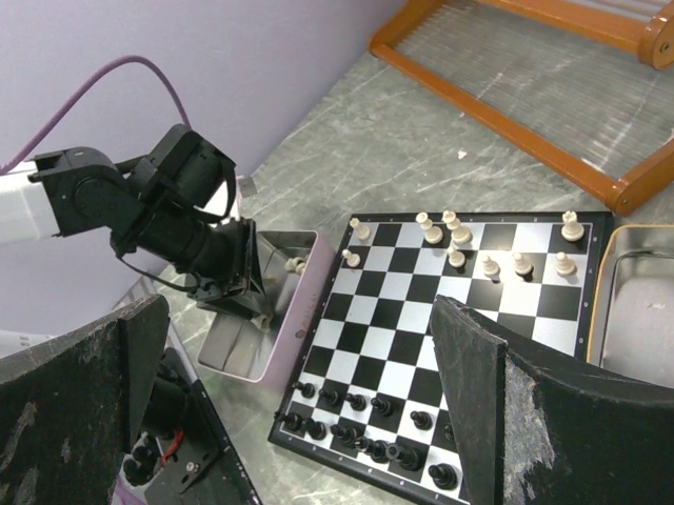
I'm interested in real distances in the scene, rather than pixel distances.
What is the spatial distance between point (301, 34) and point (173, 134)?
0.405m

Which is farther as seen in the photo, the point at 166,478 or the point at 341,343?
the point at 166,478

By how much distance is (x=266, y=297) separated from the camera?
1.976 ft

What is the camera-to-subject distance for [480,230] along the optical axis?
18.60 inches

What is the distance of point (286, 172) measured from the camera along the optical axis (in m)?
0.729

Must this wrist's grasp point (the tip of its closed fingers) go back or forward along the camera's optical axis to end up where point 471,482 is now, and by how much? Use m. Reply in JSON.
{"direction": "back", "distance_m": 0.036}

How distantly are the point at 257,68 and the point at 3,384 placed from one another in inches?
28.77

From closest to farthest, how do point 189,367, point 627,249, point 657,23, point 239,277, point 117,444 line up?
point 117,444 < point 657,23 < point 627,249 < point 239,277 < point 189,367

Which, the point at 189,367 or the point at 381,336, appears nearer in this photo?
the point at 381,336

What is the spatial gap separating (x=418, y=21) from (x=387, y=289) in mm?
490

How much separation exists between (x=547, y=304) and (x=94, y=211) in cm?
40.1

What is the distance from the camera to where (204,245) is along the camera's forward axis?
47.5 centimetres

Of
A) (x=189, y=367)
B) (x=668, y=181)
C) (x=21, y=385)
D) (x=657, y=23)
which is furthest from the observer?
(x=189, y=367)

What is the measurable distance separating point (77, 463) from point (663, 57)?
0.392 meters

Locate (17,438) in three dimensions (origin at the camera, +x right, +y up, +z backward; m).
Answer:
(-0.053, -0.031, -0.072)

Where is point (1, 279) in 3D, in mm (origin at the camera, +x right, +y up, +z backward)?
(-509, -41, -663)

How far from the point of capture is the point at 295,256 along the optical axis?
2.005ft

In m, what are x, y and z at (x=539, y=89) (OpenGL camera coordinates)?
(0.239, 0.193, -0.549)

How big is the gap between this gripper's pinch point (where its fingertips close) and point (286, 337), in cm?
36.5

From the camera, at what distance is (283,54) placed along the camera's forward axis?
73.8 cm

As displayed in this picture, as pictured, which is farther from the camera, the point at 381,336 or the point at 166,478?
the point at 166,478

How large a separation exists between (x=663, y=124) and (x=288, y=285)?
0.437 metres

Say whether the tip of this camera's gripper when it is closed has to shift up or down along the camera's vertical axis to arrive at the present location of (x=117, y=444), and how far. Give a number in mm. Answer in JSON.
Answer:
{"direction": "down", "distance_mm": 29}

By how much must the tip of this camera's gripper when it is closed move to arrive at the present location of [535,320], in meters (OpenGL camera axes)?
(0.183, -0.040, -0.251)

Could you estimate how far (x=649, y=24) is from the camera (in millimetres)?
305

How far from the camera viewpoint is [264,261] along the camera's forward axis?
630 mm

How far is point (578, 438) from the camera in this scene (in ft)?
0.219
